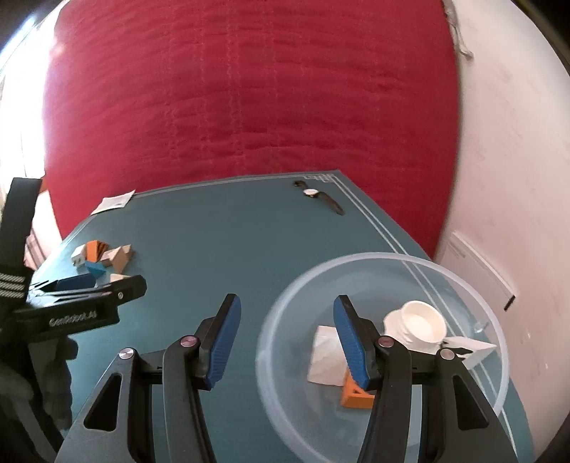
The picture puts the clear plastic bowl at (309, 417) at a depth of 0.122 meters.
